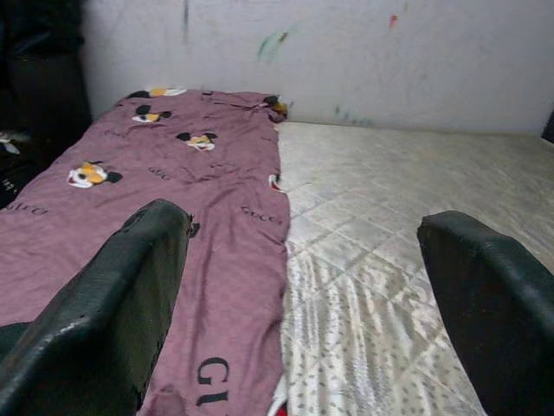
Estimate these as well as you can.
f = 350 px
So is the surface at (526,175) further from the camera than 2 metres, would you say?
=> no
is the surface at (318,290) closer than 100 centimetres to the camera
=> yes
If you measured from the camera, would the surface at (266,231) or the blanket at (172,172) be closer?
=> the surface at (266,231)
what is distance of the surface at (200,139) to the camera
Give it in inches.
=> 43.8 inches
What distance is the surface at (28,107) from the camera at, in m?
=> 1.060 metres
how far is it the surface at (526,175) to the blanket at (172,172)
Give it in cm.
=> 108.8 centimetres
